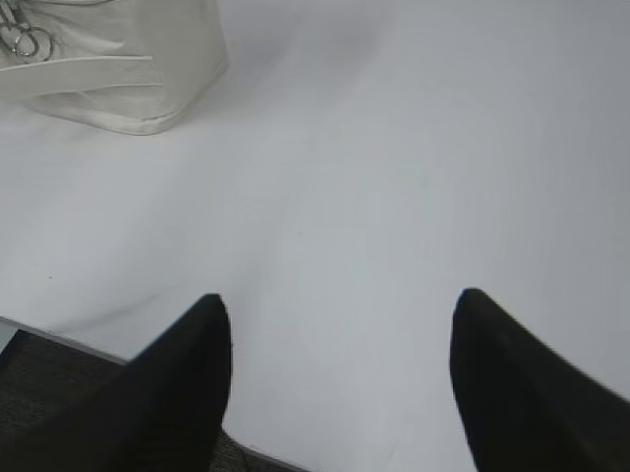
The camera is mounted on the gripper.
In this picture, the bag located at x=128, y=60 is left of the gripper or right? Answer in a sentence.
Measured against the claw, the bag located at x=128, y=60 lies left.

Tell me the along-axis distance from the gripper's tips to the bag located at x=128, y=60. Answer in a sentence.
The forward distance from the fingertips along the approach axis to the bag located at x=128, y=60 is 31.5 centimeters.

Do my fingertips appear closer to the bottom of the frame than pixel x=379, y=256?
Yes.

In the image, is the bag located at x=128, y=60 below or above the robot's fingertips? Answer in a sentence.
In the image, the bag located at x=128, y=60 is above the robot's fingertips.

